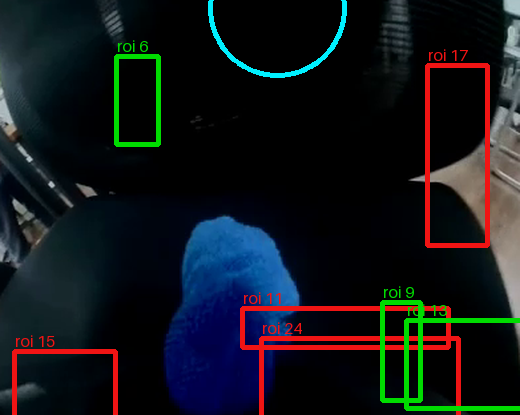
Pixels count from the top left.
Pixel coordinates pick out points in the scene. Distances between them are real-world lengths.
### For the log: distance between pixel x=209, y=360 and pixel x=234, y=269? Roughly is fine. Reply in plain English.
roughly 0.04 metres

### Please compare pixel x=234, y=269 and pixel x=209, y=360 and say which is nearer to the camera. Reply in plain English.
I'd say pixel x=209, y=360.

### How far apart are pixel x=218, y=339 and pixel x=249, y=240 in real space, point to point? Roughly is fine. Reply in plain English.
My estimate is 0.05 metres.

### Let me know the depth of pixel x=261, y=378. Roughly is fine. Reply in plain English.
It's about 0.06 metres away.

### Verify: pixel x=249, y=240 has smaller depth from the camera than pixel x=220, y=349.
No.

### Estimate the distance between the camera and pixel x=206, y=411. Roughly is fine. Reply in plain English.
0.05 metres or so.

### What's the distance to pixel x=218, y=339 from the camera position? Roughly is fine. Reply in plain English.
0.06 metres or so.

